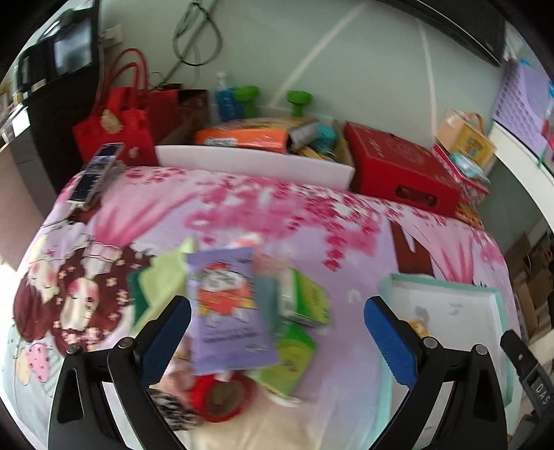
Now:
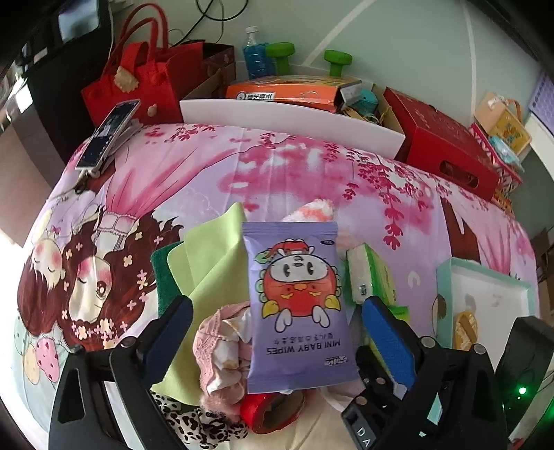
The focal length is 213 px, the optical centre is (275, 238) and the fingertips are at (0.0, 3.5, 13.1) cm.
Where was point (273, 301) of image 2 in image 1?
[204, 305]
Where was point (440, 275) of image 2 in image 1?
[382, 290]
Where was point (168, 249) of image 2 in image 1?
[139, 272]
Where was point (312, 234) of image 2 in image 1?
[233, 256]
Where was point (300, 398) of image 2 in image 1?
[242, 393]
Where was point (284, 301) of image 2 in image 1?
[212, 305]
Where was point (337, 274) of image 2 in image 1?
[252, 284]
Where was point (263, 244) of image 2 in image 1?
[198, 265]
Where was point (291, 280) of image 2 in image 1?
[216, 290]
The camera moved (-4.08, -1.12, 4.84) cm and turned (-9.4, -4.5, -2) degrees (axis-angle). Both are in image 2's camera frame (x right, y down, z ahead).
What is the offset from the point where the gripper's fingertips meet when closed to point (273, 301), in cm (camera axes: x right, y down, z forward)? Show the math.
Same point in image 1: (204, 305)
Lens distortion: too large to triangulate
Depth ≈ 11.1 cm
Right of the camera = (x - centre x) × depth / focal length = (273 - 275) × 11.1 / 213 = -0.1 cm
Down from the camera = (y - centre y) × depth / focal length = (301 - 238) × 11.1 / 213 = 3.3 cm
Offset = (right, down, depth) - fingertips = (-0.1, 3.3, 11.1) - (0.0, 3.5, 13.1) = (-0.1, -0.2, -2.0) cm
Is that point where the fingertips would close? yes
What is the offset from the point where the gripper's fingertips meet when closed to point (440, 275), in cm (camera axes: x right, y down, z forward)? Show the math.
Same point in image 1: (382, 290)
Lens distortion: too large to triangulate
Depth ≈ 19.6 cm
Right of the camera ≈ 19.7 cm
Down from the camera ≈ 4.4 cm
Offset = (right, down, depth) - fingertips = (19.7, 4.4, 19.6) - (0.0, 3.5, 13.1) = (19.7, 0.9, 6.5) cm
Is that point where the fingertips would close? no
